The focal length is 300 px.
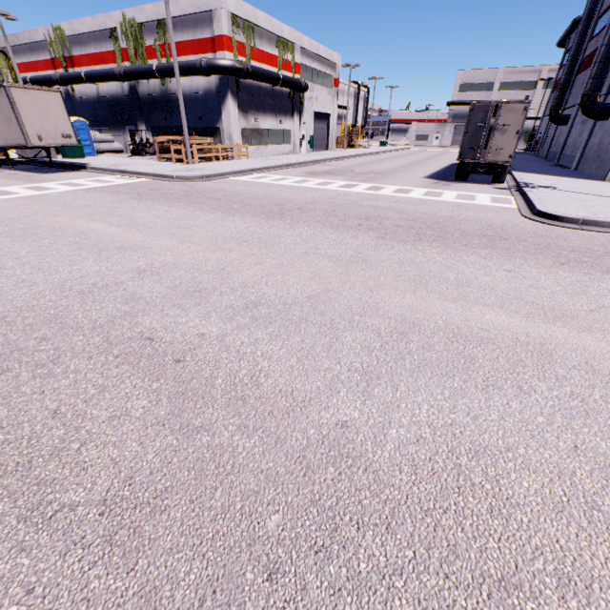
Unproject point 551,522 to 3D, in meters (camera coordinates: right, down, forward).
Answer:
(1.77, 1.56, 2.19)

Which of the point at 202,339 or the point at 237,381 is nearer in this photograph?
the point at 237,381

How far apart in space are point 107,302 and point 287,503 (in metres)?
4.21

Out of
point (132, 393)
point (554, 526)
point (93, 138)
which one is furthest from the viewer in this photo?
point (93, 138)

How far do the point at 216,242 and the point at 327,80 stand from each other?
41622 millimetres

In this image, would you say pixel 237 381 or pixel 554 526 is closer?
pixel 554 526

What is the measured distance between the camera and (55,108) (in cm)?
1703

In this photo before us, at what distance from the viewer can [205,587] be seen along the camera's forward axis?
6.03ft

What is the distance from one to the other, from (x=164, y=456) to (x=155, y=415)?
494mm

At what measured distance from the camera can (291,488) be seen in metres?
2.36

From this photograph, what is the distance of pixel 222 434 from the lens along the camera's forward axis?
2771 mm

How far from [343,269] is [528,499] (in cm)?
455

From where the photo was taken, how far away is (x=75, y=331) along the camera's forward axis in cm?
412

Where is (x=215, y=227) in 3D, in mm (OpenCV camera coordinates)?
(-2538, -2213, 8688)

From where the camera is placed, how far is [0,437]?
2.70 meters

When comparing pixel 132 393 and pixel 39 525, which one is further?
pixel 132 393

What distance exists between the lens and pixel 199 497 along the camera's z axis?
229 cm

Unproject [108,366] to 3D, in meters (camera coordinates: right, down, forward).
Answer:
(-2.28, 0.71, 3.53)

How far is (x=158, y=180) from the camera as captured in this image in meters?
16.4

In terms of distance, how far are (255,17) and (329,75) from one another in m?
16.4

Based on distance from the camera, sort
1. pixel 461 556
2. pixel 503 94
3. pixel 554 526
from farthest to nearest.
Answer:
pixel 503 94 → pixel 554 526 → pixel 461 556

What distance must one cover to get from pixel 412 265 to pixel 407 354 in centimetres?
315

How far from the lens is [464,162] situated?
17969mm
